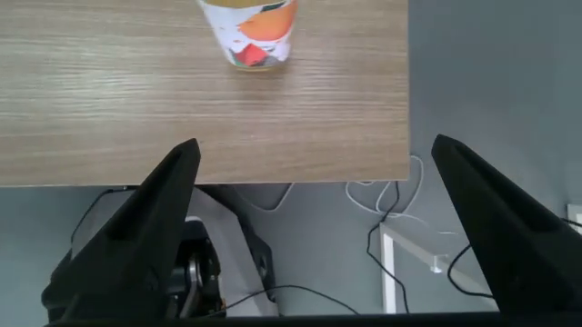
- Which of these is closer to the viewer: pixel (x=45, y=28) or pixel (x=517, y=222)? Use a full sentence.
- Of pixel (x=45, y=28) and pixel (x=517, y=222), the camera is closer to pixel (x=517, y=222).
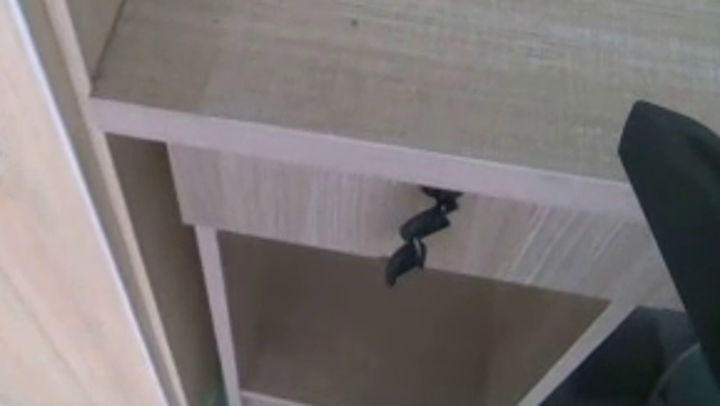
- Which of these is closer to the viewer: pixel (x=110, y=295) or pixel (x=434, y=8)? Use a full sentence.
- Of pixel (x=110, y=295) and pixel (x=434, y=8), the camera is closer to pixel (x=434, y=8).
